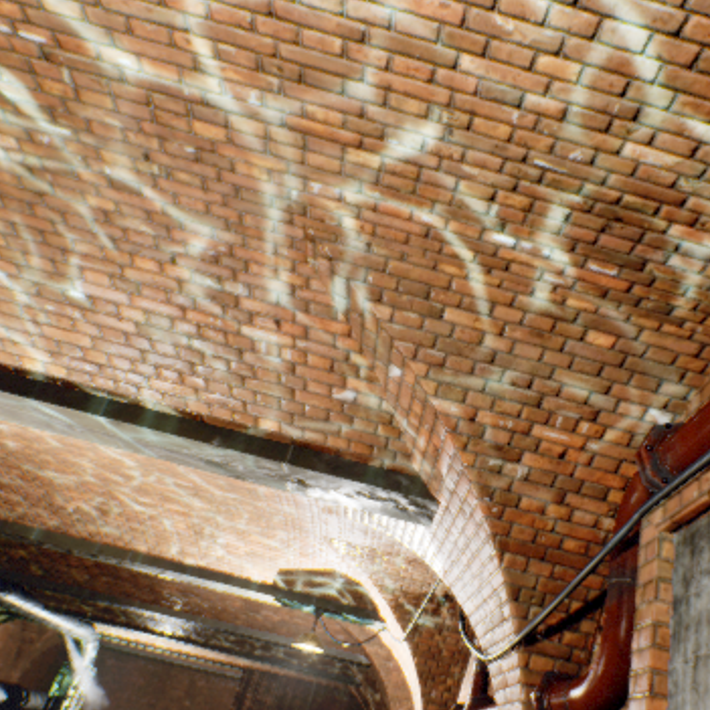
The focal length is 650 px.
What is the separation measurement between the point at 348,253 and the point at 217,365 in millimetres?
1369

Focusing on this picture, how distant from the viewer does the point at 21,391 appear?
15.3 feet

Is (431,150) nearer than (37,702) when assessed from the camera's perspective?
Yes

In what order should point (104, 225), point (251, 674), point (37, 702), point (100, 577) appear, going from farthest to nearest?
point (37, 702) > point (251, 674) > point (100, 577) > point (104, 225)

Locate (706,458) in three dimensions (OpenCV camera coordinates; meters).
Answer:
(1.35, 0.40, 2.28)

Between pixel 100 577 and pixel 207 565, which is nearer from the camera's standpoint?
pixel 207 565

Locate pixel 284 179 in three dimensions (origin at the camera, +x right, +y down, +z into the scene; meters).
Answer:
(-0.27, -0.73, 2.93)

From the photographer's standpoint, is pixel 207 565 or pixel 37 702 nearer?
pixel 207 565

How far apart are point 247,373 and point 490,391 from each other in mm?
1527

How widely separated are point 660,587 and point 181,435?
10.4 ft

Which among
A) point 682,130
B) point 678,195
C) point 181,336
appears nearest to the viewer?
point 682,130

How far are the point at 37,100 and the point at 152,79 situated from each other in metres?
0.61

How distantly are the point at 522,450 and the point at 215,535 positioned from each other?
5.60 metres

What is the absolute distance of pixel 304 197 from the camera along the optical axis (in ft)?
9.78

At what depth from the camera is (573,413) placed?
3.34m

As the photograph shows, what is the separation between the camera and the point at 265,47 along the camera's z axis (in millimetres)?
2432

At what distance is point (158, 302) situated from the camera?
152 inches

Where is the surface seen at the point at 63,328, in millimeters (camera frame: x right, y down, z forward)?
(-1705, -127, 4263)

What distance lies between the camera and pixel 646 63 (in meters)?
1.98

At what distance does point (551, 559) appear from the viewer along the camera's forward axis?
11.8 ft

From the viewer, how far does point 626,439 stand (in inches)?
131

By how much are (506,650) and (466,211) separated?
2.64 m

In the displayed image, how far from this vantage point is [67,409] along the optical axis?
4.62m
